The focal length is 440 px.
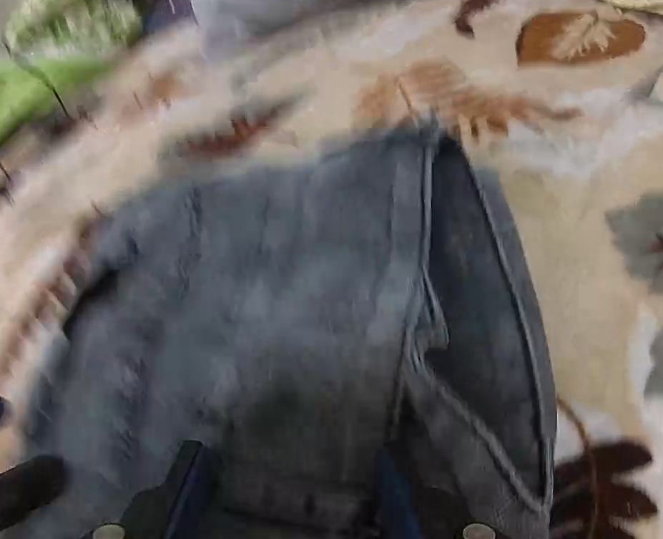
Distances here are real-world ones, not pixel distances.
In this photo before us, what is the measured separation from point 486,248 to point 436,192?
3.0 cm

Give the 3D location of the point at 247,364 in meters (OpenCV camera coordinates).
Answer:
(-0.028, 0.032, 0.144)

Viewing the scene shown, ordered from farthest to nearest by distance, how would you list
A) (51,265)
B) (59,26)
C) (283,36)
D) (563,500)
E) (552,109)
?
(59,26)
(283,36)
(51,265)
(552,109)
(563,500)

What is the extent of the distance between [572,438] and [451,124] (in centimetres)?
20.1

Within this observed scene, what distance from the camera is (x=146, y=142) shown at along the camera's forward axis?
1.293ft

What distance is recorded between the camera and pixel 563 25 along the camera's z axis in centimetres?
32.6

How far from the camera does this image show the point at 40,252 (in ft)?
1.077

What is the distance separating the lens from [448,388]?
12.5cm

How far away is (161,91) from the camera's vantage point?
1.573ft

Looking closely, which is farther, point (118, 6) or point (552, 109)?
point (118, 6)

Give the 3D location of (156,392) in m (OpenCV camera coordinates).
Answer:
(-0.063, 0.043, 0.144)

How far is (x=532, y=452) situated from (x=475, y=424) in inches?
0.80

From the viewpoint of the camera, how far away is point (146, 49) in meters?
0.594

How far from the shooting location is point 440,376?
0.421 feet

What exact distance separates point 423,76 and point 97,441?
32.4 cm

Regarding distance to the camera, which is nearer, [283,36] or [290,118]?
[290,118]

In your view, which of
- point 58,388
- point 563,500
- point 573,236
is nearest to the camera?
point 563,500

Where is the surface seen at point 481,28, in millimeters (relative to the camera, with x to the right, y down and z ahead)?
(142, -227, 349)

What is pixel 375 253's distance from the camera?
0.159 meters

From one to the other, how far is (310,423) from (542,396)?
75 mm

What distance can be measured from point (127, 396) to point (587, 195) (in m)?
0.225

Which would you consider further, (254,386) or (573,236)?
(573,236)

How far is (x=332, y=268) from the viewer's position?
158 millimetres
